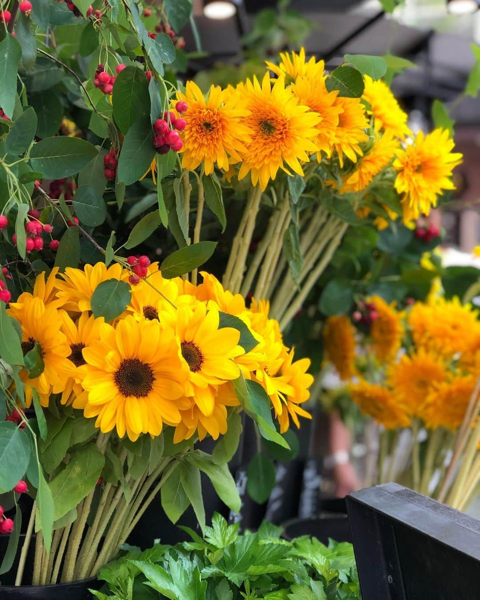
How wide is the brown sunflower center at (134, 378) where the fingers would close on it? Probably around 0.046 m.
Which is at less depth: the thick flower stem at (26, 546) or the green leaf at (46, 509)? The green leaf, I think.
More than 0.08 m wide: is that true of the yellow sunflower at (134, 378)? yep
